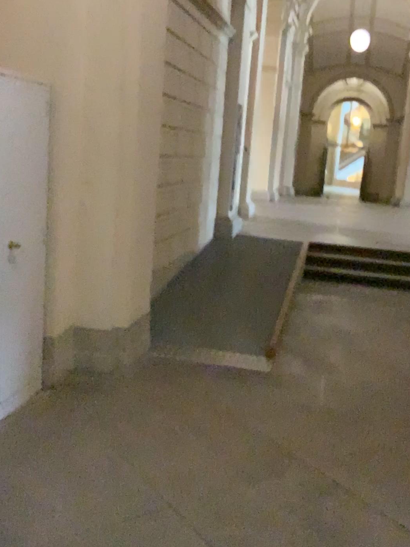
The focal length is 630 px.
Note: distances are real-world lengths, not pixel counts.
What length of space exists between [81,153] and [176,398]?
1.66 metres

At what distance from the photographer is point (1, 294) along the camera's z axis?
133 inches

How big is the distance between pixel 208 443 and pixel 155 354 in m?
1.43

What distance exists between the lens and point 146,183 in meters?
4.47

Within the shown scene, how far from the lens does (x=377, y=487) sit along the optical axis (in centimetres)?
317

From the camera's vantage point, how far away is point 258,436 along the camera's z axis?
3.61 m

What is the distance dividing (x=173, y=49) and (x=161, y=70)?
369 mm

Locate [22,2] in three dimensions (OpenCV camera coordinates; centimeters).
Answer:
(-106, -158, 366)

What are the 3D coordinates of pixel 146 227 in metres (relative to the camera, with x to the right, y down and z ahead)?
(-0.42, -0.33, 4.56)

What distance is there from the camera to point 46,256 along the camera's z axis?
3.89 m

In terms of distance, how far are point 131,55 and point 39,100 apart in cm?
85

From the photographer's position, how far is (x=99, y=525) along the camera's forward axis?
272 cm

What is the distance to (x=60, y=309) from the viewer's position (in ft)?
13.5

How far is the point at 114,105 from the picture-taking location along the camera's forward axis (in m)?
4.05

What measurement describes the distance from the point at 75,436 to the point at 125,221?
1475 millimetres

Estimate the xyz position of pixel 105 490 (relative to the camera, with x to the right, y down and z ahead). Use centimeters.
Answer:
(-46, 100, 299)

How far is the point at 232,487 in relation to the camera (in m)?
3.08
